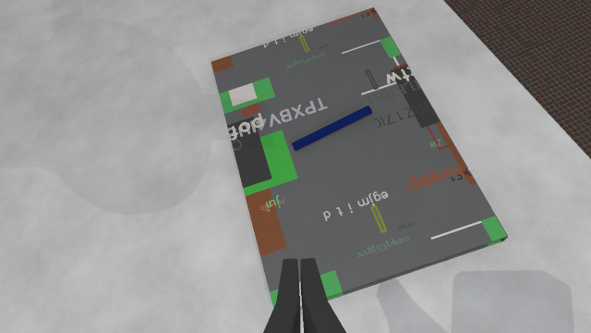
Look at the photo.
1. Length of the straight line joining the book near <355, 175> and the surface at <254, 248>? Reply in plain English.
I get 9.1 centimetres.
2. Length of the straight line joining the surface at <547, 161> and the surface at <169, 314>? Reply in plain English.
I get 28.7 centimetres.
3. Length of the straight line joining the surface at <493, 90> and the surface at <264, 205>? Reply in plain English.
I get 20.3 centimetres.
